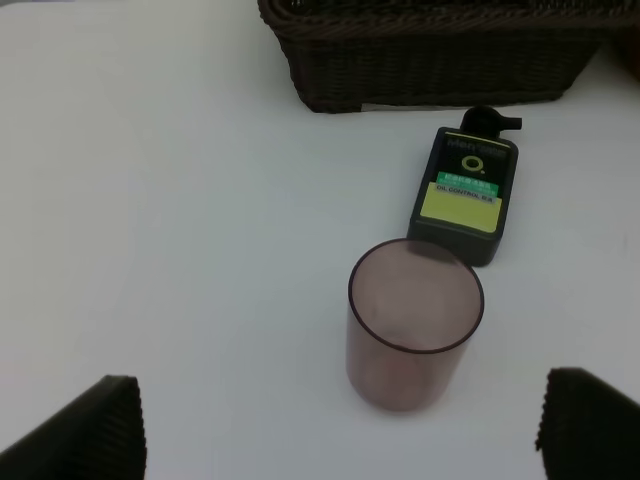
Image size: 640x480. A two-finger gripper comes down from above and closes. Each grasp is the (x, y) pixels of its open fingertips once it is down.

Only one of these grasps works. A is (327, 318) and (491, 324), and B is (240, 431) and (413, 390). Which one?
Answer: A

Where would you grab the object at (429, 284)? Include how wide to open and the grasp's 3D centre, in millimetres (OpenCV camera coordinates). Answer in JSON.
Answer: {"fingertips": [[329, 295], [492, 342]], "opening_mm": 90, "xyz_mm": [45, 40, 328]}

